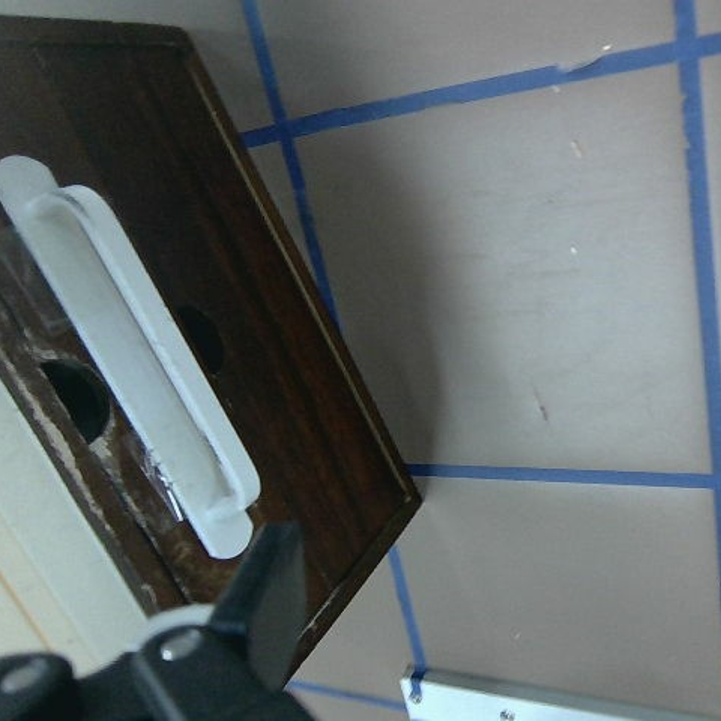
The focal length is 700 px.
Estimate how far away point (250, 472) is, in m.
0.33
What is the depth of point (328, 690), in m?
0.64
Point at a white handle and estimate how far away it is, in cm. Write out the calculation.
Location: (80, 247)
Edges: (99, 368), (175, 325)
Apparent span = √((175 − 99)² + (368 − 325)²) = 87 px
Actual span ≈ 3.8 cm
Depth = focal length × actual span ÷ apparent span = 700 × 3.8 ÷ 87 = 30.6 cm
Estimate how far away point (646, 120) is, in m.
0.35
